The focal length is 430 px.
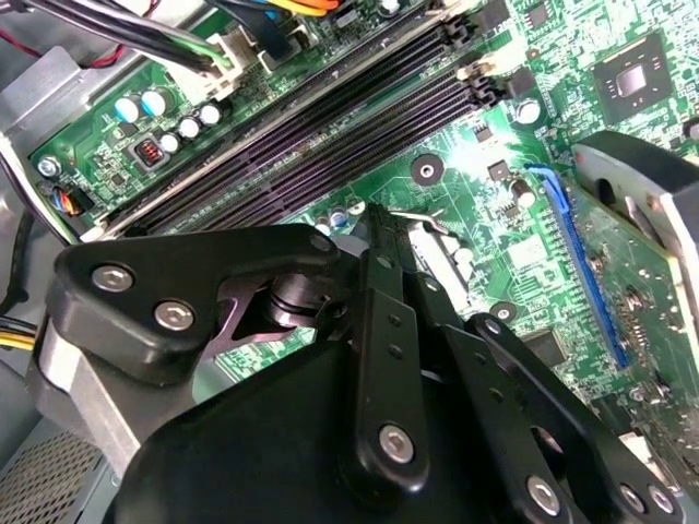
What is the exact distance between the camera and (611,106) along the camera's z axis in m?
0.145

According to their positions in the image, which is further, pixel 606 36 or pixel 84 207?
pixel 84 207

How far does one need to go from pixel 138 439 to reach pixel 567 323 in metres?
0.182

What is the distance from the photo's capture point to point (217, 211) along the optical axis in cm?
16.5

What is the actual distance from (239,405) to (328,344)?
2.6 cm

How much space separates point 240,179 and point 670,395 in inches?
6.45

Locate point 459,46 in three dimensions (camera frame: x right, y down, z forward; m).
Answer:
(0.032, -0.062, 0.124)

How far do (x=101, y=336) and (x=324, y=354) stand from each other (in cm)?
3.9

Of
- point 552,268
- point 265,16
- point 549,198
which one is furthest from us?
point 552,268

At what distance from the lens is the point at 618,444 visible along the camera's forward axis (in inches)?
3.59

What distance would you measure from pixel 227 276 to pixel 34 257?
155 millimetres

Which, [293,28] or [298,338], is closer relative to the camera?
[293,28]

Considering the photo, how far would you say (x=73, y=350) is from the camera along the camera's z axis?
7.0 cm

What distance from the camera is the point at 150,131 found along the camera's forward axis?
0.484 feet

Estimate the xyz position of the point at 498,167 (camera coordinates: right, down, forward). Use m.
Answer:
(0.054, -0.033, 0.156)

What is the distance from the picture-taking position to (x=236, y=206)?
162 millimetres

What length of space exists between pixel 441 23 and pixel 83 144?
13.1 centimetres

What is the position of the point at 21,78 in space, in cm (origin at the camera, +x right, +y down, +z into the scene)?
(-11.4, -6.3, 15.0)

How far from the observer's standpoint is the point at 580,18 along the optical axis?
13.3cm

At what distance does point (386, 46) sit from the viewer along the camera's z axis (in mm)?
121

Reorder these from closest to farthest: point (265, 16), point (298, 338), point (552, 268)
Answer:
point (265, 16), point (552, 268), point (298, 338)

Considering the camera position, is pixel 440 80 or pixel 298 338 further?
pixel 298 338

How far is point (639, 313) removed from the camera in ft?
0.432
